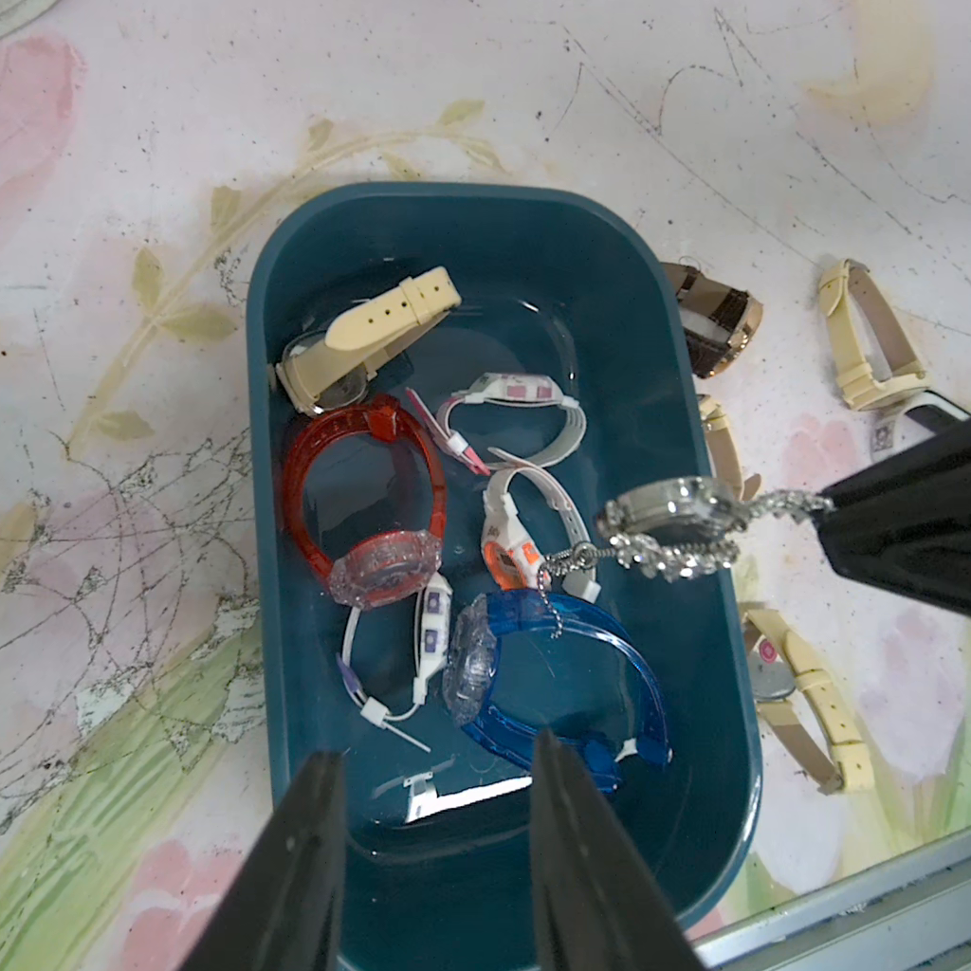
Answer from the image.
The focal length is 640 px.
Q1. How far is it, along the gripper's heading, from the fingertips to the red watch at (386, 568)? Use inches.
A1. Approx. 4 inches.

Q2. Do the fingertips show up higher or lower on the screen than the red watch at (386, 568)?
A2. Lower.

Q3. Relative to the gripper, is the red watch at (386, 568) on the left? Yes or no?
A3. Yes.

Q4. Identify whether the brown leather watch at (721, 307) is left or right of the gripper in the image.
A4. Right.

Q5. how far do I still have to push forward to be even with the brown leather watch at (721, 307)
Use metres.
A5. Approx. 0.26 metres.

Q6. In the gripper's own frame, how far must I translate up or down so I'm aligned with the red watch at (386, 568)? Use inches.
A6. Down 2 inches.

